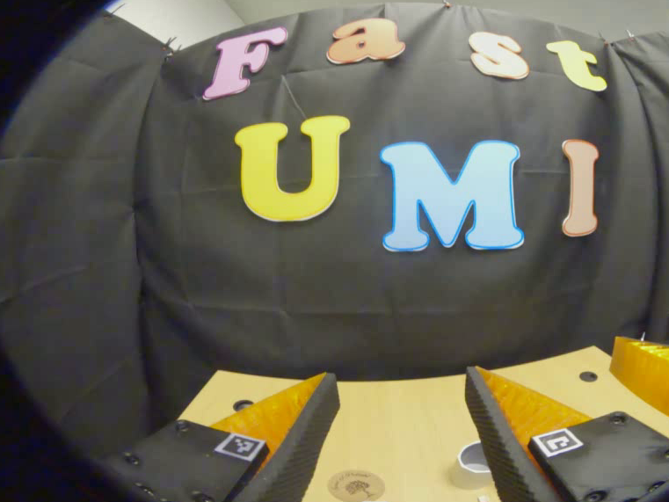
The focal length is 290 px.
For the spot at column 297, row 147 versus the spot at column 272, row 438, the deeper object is the spot at column 297, row 147.
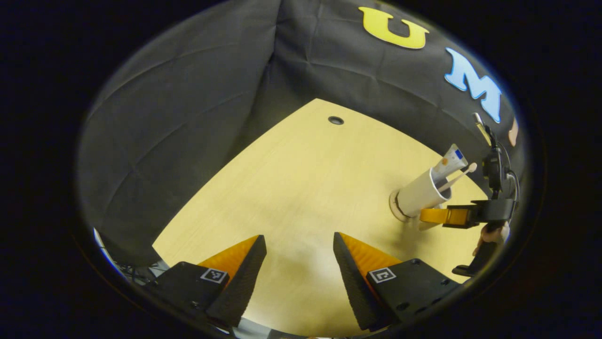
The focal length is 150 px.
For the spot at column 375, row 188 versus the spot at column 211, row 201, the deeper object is the spot at column 375, row 188.
